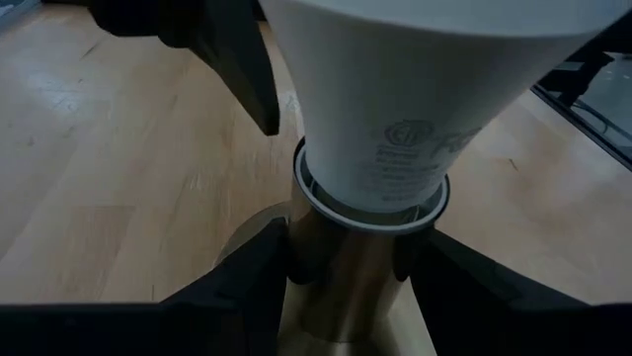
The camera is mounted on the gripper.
**Question:** Find out if pixel (308, 118) is farther than 0.1 m from the camera
Write 1 for yes and 0 for no.
**Answer:** 0

**Question:** Find out if pixel (255, 90) is farther than 0.2 m from the camera
Write 1 for yes and 0 for no.
**Answer:** 0

**Question:** Find out if pixel (270, 110) is farther than 0.06 m from the camera
Write 1 for yes and 0 for no.
**Answer:** 1

**Question:** Find out if pixel (225, 254) is farther than 0.28 m from the camera
Write 1 for yes and 0 for no.
**Answer:** 0

